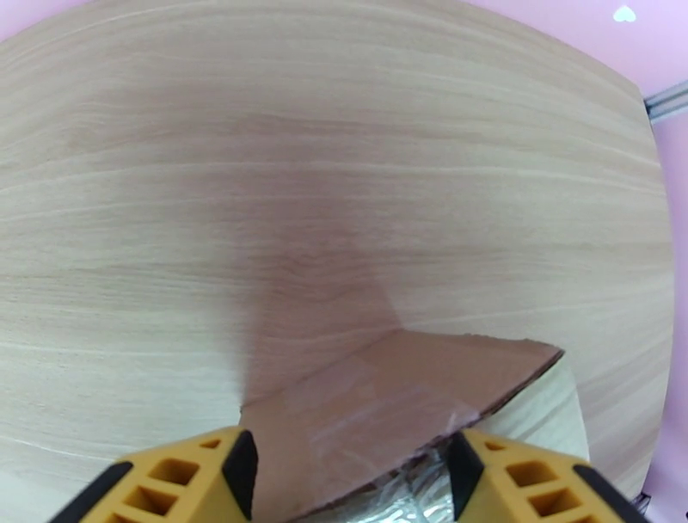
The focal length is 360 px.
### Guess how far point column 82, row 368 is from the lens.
It's about 20.1 cm away.

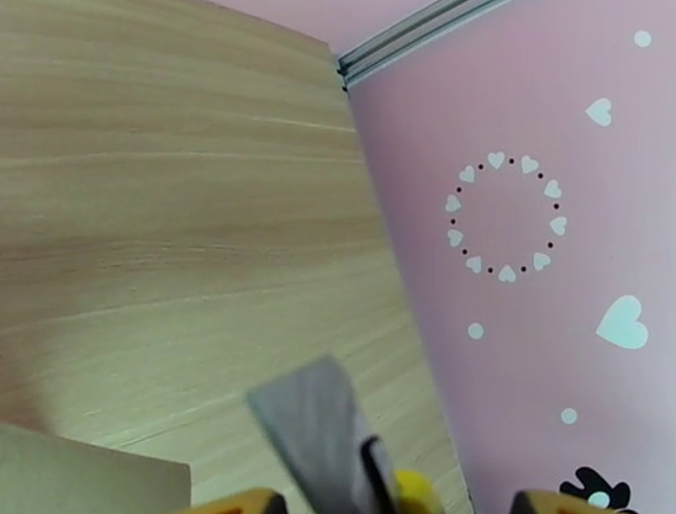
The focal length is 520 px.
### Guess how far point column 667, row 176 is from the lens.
It's about 52.1 cm away.

